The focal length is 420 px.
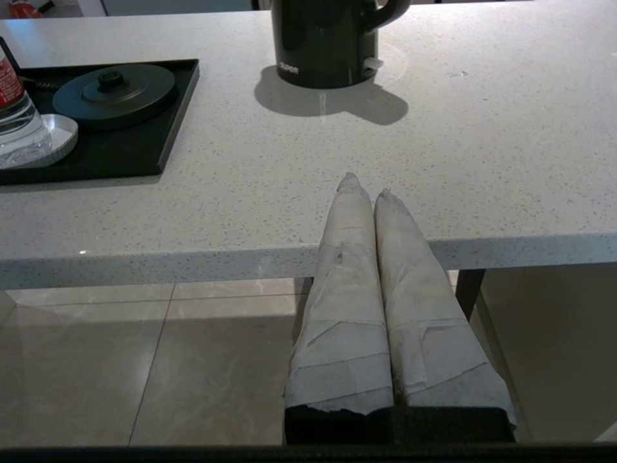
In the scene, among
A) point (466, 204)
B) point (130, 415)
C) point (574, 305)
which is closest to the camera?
point (466, 204)

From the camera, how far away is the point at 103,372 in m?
1.173

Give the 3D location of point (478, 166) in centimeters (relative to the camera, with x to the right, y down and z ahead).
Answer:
(16.0, -6.1, 37.8)

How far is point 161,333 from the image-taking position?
4.079 feet

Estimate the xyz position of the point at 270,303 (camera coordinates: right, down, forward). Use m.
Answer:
(-0.114, 0.222, 1.298)

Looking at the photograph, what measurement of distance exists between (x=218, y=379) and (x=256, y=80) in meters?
0.860

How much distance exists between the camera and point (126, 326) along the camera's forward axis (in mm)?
1270

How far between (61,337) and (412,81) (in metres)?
1.236

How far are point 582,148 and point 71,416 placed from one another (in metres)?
1.257

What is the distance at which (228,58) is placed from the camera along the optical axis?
0.591m

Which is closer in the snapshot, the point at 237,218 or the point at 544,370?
the point at 237,218

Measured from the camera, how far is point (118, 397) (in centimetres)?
112.1

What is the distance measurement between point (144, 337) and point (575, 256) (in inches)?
46.66

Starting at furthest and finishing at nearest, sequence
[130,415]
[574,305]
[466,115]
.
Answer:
[130,415], [574,305], [466,115]

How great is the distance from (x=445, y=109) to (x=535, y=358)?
28.56 inches

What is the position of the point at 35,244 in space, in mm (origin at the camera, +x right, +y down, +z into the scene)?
(-216, 10, 343)

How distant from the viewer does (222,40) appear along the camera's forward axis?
0.640 metres

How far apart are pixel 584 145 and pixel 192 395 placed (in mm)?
1059

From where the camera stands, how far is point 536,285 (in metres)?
0.882

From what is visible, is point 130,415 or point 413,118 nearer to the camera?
point 413,118

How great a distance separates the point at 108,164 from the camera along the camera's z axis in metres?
0.397

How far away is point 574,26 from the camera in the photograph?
24.20 inches

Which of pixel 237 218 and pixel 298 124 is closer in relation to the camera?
pixel 237 218
